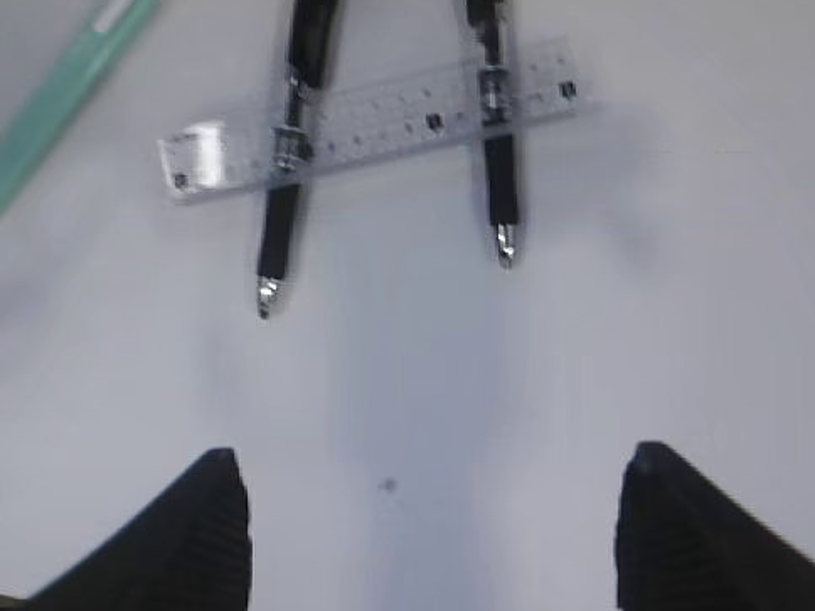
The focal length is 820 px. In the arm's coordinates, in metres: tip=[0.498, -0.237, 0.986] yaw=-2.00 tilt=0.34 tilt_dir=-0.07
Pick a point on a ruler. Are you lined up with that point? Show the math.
Ruler: pixel (381, 123)
Where the gripper would land: (481, 309)
Offset right in the image: about -0.037 m
Offset up in the image: about 0.070 m
Image right, in the arm's axes = (cos(yaw), sin(yaw)) = (cos(-2.00), sin(-2.00)) = (-0.416, -0.909)
Image up, in the arm's axes = (-sin(yaw), cos(yaw)) = (0.909, -0.416)
Move = offset right * image right + offset up * image up = -0.037 * (-0.416, -0.909) + 0.070 * (0.909, -0.416) = (0.079, 0.005) m
New position = tip + move = (0.498, -0.237) + (0.079, 0.005) = (0.577, -0.232) m
Length of the move = sqrt(0.079^2 + 0.005^2) = 0.079 m
Lined up (within 0.02 m)? 0.079 >= 0.02, so no
